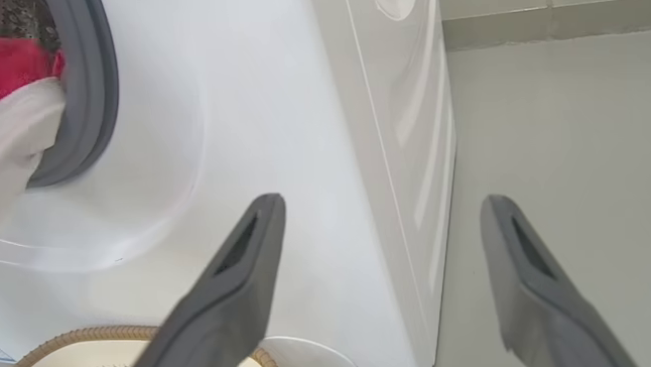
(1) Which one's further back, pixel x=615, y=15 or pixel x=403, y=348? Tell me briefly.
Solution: In this photo, of pixel x=615, y=15 and pixel x=403, y=348, the more distant one is pixel x=615, y=15.
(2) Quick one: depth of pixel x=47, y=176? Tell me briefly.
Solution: The camera sees pixel x=47, y=176 at a depth of 40.5 cm.
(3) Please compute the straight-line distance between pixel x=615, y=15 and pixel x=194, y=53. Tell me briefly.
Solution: In the real scene, pixel x=615, y=15 and pixel x=194, y=53 are separated by 96.4 cm, point to point.
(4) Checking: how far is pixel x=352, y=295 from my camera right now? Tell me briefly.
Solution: The depth of pixel x=352, y=295 is 38.0 cm.
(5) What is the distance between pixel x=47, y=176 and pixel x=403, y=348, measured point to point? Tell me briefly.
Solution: The actual distance between pixel x=47, y=176 and pixel x=403, y=348 is close to 31.8 cm.
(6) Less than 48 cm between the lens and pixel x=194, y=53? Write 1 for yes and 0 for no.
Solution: 1
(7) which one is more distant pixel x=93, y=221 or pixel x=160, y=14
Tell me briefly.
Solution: As for pixel x=93, y=221 and pixel x=160, y=14, the farther away is pixel x=93, y=221.
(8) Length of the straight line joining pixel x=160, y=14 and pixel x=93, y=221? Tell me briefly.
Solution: The vector from pixel x=160, y=14 to pixel x=93, y=221 has a length of 22.1 cm.
